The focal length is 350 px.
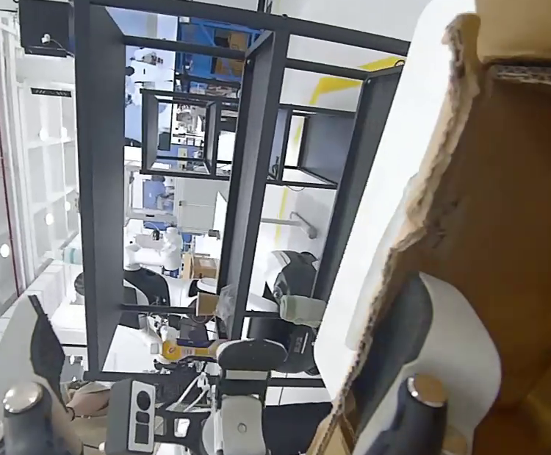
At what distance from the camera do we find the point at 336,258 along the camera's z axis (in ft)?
3.380

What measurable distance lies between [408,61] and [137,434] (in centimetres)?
55.9

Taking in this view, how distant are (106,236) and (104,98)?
280 mm

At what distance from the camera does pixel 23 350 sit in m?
0.082

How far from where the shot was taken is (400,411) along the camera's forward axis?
0.229ft

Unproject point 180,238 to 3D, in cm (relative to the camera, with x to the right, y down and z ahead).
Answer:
(-43.3, 6.9, 158.4)

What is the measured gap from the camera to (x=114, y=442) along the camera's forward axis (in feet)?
0.881

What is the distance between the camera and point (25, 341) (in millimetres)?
84

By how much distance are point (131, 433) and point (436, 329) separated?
0.944 ft

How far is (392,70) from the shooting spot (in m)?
0.904

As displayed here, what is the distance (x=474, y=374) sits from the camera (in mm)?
78

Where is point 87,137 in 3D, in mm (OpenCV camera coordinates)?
(-330, -155, 604)

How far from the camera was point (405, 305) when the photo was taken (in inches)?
3.68

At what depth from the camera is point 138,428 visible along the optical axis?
27.7 centimetres

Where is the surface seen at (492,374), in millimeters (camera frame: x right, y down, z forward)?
(47, 33, 79)
